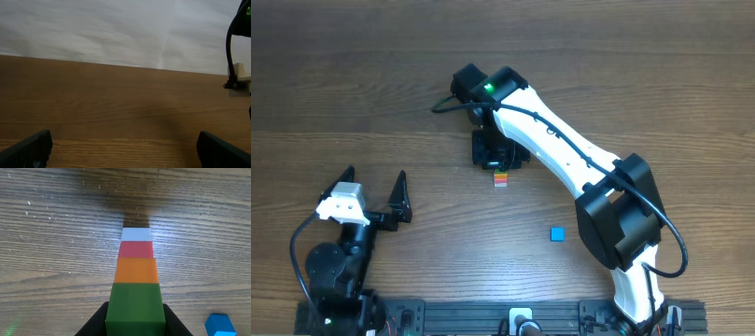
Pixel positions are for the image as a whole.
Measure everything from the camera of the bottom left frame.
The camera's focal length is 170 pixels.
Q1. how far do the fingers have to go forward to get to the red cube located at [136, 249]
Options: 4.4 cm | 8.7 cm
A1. 4.4 cm

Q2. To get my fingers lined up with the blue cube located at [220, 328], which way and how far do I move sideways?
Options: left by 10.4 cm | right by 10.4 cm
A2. right by 10.4 cm

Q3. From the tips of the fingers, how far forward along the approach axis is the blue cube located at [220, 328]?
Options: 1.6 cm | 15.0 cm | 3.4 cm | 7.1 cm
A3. 7.1 cm

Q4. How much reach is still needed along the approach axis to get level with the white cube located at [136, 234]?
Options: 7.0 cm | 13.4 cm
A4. 7.0 cm

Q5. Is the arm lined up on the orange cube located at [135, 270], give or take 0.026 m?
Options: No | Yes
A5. Yes

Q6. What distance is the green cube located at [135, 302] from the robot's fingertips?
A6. 1.4 cm

